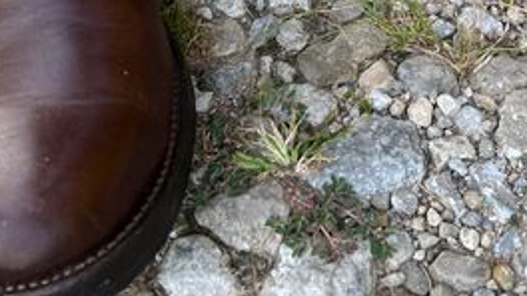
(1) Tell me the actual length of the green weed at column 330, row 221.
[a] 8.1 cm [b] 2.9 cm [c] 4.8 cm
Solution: c
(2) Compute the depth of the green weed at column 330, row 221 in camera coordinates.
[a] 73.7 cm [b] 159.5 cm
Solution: a
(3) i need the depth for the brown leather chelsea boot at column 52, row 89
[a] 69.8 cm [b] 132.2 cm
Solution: a
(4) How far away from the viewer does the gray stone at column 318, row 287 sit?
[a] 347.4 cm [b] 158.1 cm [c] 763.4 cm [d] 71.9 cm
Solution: d
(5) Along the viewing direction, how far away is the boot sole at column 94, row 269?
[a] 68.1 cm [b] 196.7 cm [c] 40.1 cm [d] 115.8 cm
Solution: a
